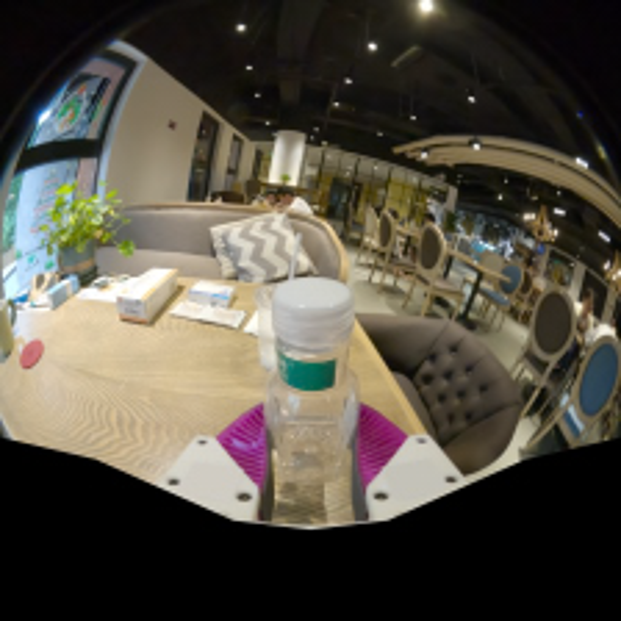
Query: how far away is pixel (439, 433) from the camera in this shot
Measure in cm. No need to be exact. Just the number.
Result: 56
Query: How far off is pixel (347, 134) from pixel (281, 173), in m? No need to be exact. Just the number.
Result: 2.10
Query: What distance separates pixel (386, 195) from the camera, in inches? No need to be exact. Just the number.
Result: 223
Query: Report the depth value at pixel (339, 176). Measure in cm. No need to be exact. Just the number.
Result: 552
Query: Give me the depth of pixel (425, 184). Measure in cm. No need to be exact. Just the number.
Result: 554
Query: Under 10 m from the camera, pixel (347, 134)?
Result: yes
